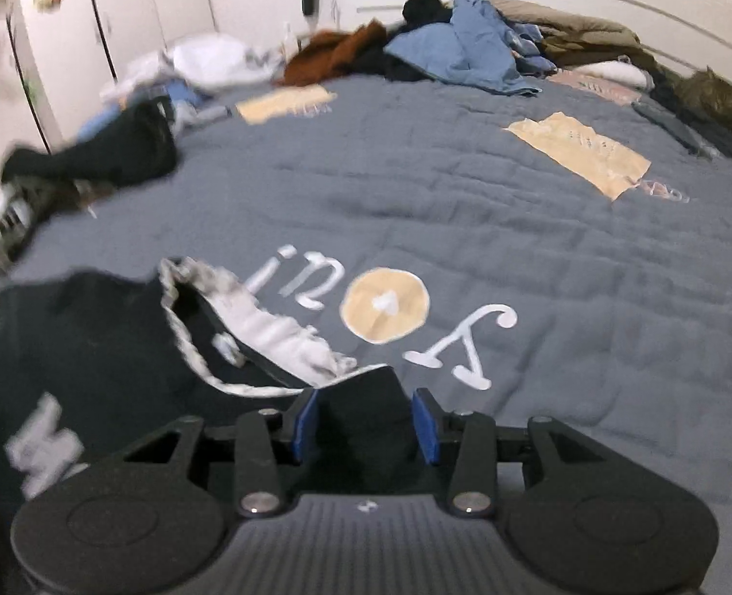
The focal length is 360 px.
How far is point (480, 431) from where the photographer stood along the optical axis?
81mm

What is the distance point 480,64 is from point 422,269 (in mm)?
594

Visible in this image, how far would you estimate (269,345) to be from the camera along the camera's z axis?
21.4 centimetres

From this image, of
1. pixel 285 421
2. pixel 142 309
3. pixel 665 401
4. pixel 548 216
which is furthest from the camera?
pixel 548 216

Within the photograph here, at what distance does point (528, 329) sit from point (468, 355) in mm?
44

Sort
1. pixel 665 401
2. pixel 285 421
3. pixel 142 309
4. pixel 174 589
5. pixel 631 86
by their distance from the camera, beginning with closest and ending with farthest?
pixel 174 589 → pixel 285 421 → pixel 665 401 → pixel 142 309 → pixel 631 86

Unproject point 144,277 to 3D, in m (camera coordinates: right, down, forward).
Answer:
(-0.205, -0.020, 0.290)

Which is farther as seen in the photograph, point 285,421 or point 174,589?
point 285,421

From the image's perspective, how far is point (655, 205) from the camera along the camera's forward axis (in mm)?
312

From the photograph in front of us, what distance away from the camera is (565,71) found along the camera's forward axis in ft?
2.437

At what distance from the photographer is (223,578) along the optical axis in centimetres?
3.7

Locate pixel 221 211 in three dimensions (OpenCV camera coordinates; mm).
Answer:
(-149, -90, 347)

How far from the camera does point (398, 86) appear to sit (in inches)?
24.26

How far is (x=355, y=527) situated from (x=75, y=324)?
1.035 feet

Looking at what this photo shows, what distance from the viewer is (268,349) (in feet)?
0.696

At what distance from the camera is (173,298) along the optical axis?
231 millimetres

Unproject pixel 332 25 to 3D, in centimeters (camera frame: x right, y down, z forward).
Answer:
(-16.4, -132.5, 139.2)

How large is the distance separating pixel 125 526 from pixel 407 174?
1.200 ft

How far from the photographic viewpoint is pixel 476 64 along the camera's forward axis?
598mm

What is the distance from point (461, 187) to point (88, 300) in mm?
371

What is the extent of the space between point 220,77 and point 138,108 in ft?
1.667

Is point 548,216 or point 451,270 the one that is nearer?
point 451,270

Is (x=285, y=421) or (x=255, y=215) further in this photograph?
(x=255, y=215)
